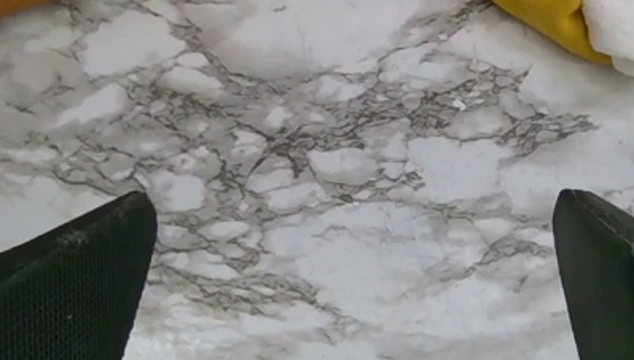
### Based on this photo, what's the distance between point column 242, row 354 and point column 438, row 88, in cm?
My estimate is 19.3 cm.

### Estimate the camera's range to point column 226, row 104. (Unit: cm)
The camera is 41.1 cm from point column 226, row 104.

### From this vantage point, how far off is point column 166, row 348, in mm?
It's about 373 mm away.

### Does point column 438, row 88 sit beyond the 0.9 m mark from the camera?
no

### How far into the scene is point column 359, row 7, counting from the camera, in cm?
It's about 43.5 cm away.

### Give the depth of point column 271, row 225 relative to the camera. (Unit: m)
About 0.394 m.

